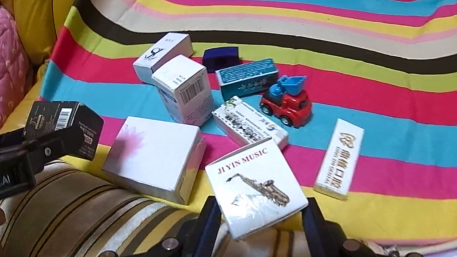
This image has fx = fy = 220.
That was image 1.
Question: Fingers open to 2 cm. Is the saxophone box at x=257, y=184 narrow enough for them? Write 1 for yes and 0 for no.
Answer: 0

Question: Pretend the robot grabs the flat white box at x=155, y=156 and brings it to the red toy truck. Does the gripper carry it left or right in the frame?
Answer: right

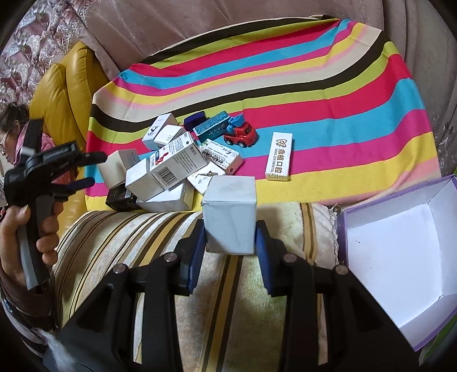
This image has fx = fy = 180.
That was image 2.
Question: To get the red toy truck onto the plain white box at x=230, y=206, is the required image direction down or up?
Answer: down

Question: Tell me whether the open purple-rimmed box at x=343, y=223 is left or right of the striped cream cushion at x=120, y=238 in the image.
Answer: right

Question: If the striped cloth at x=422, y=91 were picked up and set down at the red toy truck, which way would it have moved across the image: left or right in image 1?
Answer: left

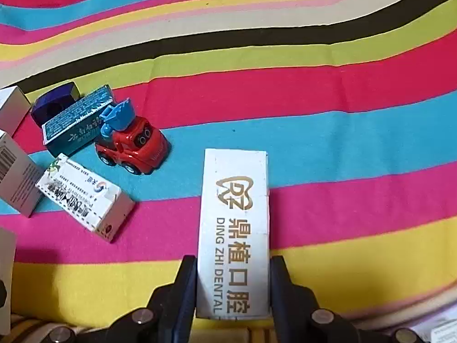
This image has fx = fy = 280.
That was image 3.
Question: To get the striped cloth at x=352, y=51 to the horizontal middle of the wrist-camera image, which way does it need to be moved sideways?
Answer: left

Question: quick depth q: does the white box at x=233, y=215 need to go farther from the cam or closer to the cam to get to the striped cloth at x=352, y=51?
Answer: farther

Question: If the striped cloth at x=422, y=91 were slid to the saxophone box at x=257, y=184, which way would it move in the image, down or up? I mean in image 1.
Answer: down

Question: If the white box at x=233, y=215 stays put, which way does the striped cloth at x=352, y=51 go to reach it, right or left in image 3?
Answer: left

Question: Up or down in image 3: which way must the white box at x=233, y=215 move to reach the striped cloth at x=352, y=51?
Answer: up

